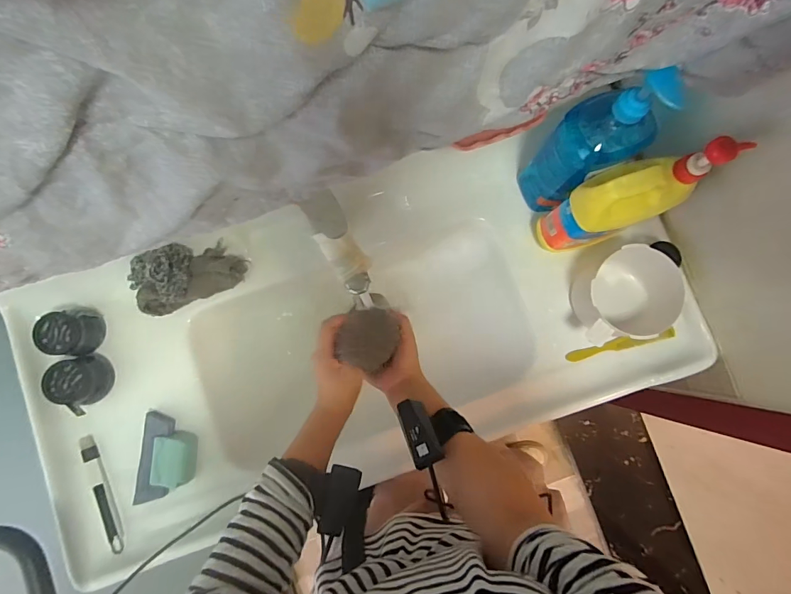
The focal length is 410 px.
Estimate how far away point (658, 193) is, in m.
0.51
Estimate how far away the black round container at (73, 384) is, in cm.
62.8
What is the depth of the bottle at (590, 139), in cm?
54.6
